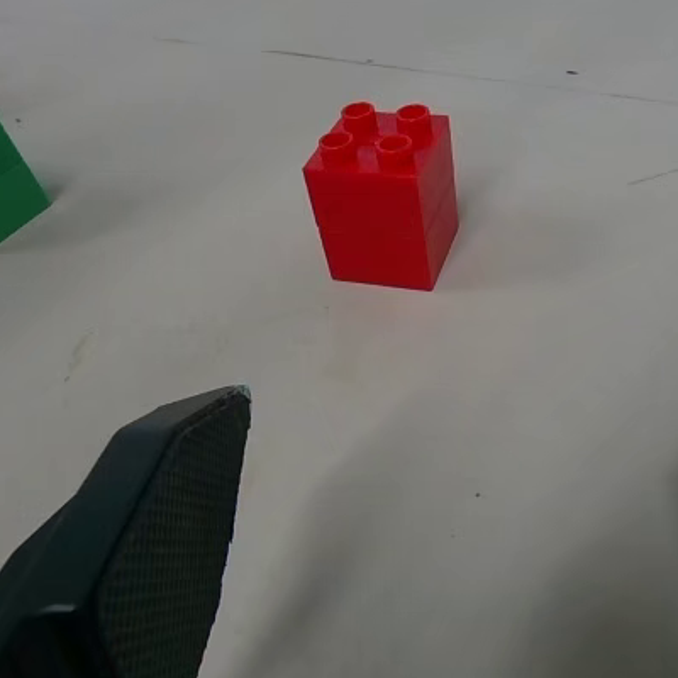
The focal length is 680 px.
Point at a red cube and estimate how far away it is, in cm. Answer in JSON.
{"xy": [382, 190], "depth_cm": 15.9}
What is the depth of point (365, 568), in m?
0.124
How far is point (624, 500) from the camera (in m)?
0.124
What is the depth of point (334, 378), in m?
0.159
